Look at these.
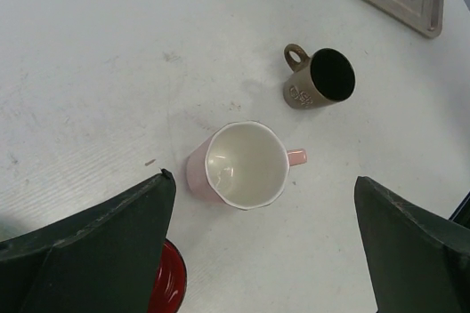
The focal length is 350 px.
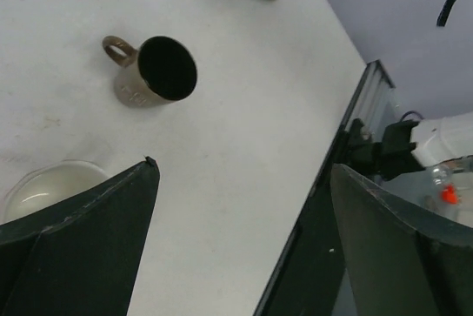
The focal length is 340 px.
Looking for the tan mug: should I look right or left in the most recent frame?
left
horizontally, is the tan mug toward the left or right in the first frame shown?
right
